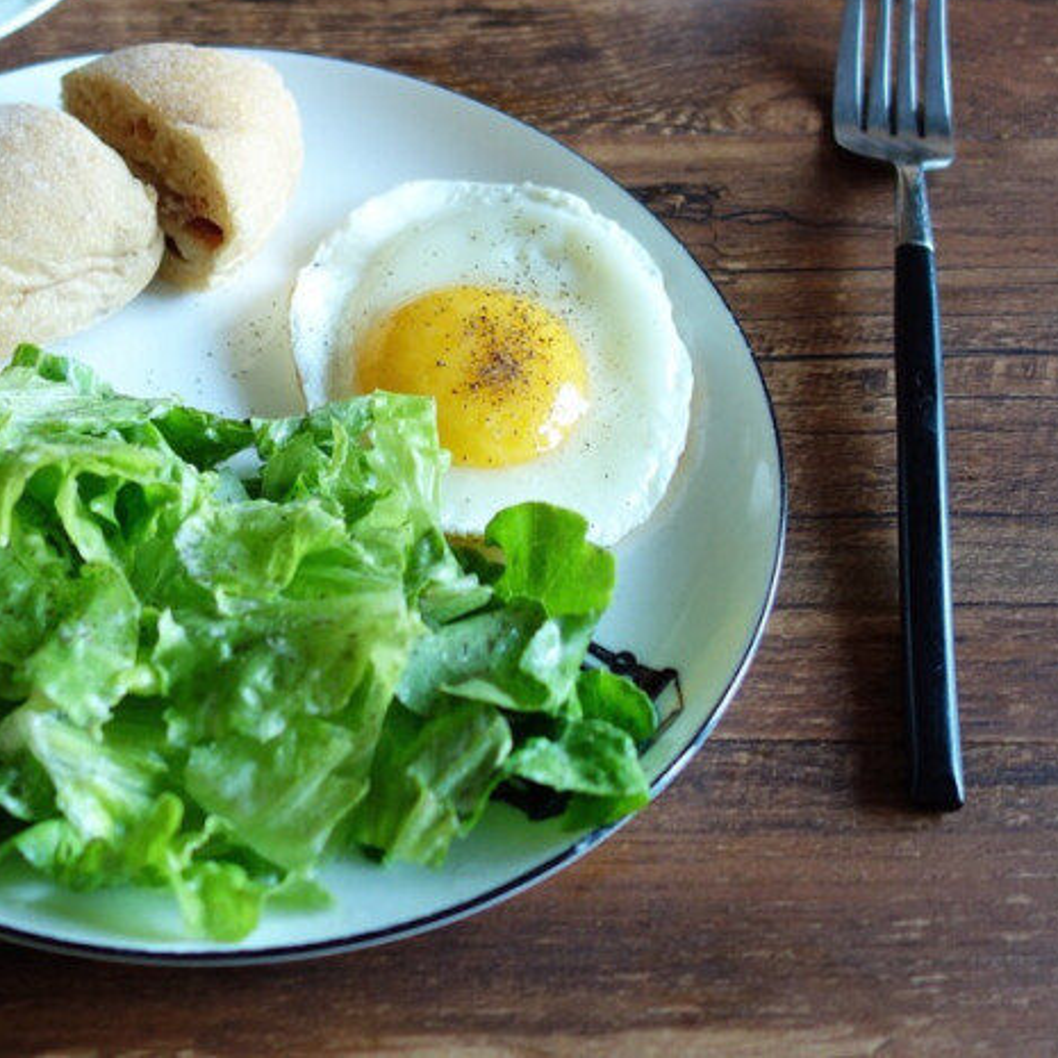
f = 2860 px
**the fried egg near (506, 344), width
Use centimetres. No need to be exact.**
approximately 9 cm

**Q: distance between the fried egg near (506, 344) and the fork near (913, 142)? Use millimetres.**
approximately 122 mm

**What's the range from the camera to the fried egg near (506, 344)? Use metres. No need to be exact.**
approximately 0.59 m

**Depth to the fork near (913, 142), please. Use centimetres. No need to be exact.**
approximately 65 cm

